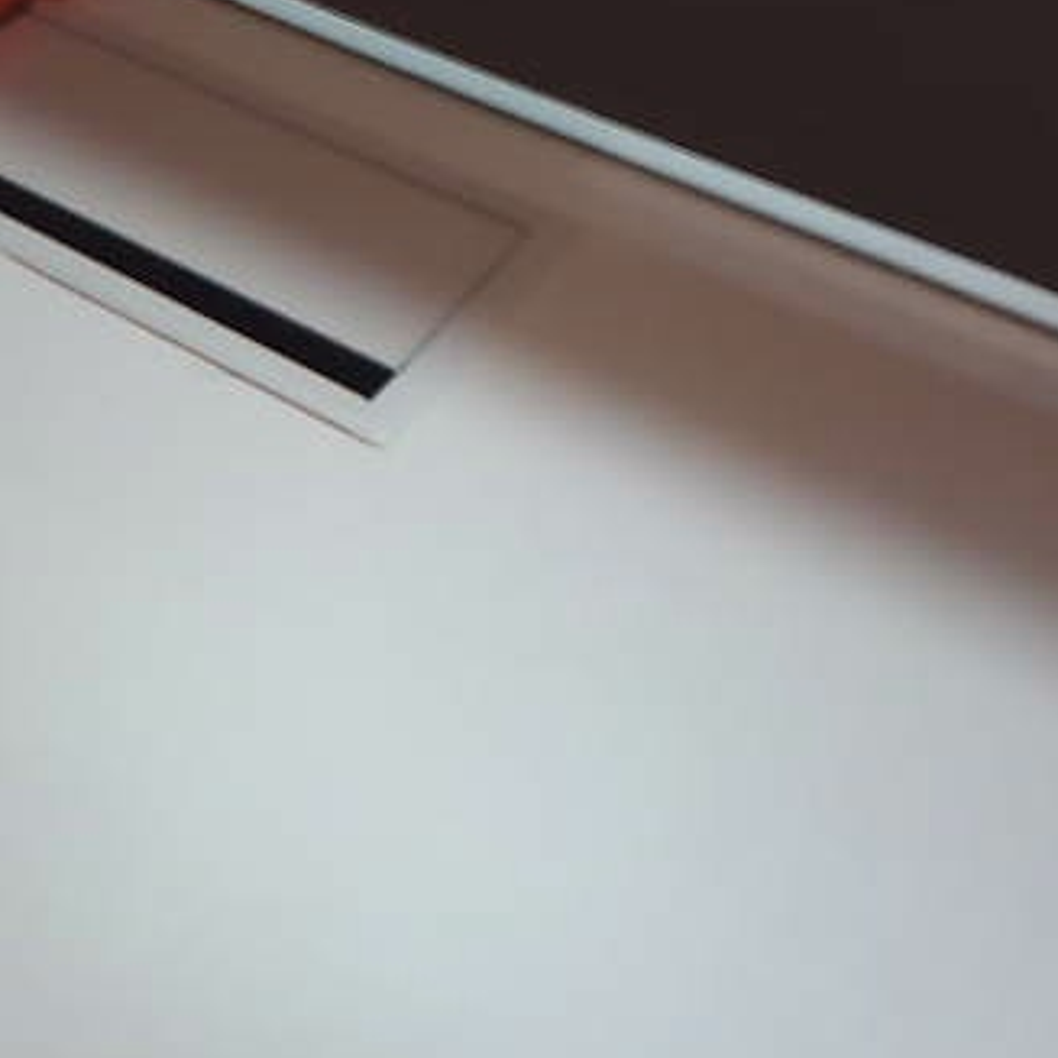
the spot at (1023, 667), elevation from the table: 0.0in.
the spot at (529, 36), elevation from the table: 1.6in.
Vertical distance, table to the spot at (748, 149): 1.2in.
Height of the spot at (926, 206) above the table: 1.4in.
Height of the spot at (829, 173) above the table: 1.3in.
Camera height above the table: 12.4in.
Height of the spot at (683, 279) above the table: 0.0in.
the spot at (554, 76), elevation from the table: 1.2in.
